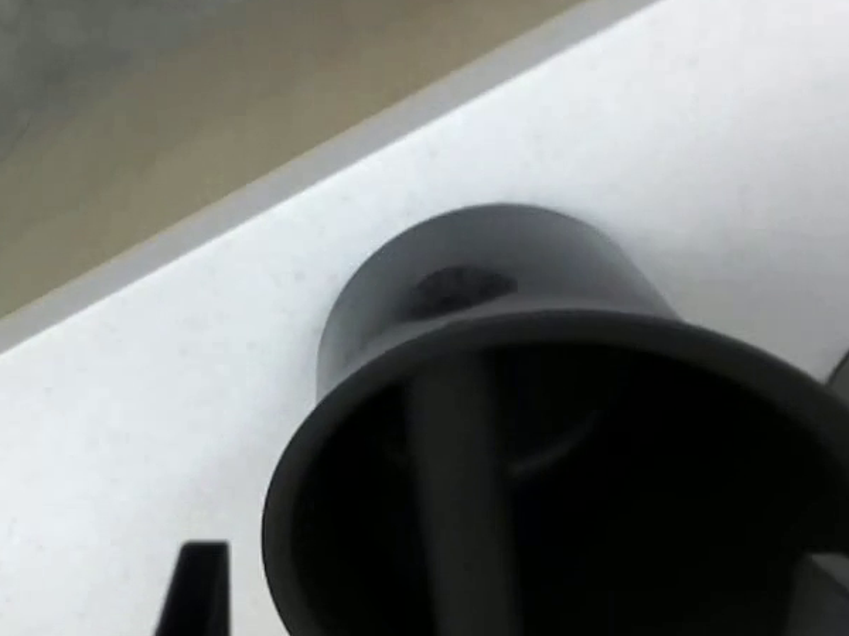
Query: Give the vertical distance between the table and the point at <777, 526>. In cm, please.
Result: about 11.6 centimetres
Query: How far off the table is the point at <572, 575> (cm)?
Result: about 6.1 centimetres
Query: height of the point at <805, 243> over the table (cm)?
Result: about 0.0 centimetres
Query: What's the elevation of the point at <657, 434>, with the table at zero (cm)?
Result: about 3.6 centimetres
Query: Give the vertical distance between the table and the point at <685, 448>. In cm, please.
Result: about 5.4 centimetres
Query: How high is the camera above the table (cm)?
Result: about 37.1 centimetres
